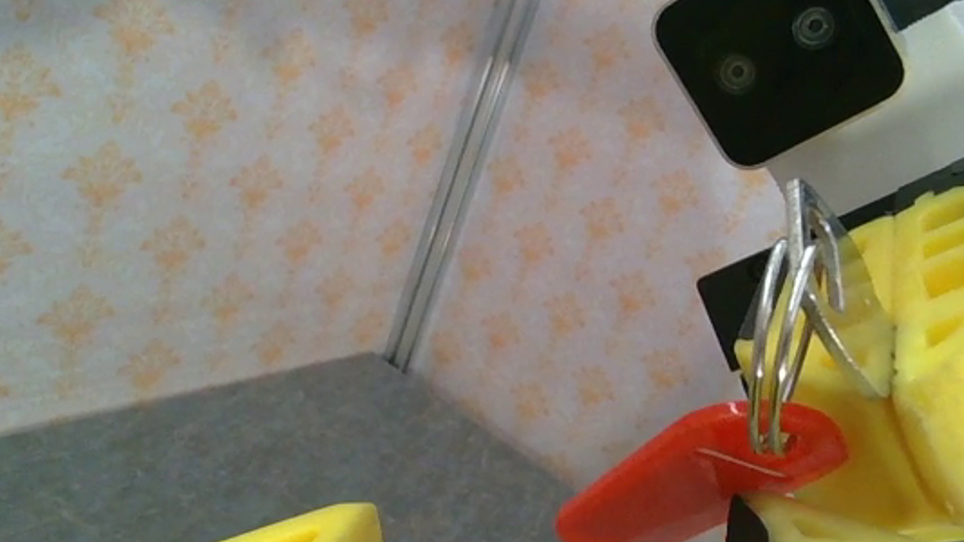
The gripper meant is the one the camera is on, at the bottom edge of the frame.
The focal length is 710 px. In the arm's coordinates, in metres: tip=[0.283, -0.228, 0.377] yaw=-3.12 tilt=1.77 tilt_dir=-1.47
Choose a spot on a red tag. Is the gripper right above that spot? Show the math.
Red tag: at (668, 492)
Where the gripper would land: (562, 530)
Offset right in the image: about 0.009 m
Offset up in the image: about -0.005 m (as if seen from straight overhead; perspective puts the point's pixel above the landing spot)
Image right, in the arm's axes = (cos(yaw), sin(yaw)) = (cos(-3.12), sin(-3.12)) = (-1.000, -0.022)
Image up, in the arm's axes = (-sin(yaw), cos(yaw)) = (0.022, -1.000)
Move = offset right * image right + offset up * image up = 0.009 * (-1.000, -0.022) + (-0.005) * (0.022, -1.000) = (-0.009, 0.005) m
Target = tip + move = (0.283, -0.228) + (-0.009, 0.005) = (0.274, -0.223) m
Distance to move = sqrt((-0.009)^2 + 0.005^2) = 0.010 m
Lined up (within 0.02 m)? 0.010 < 0.02, so yes
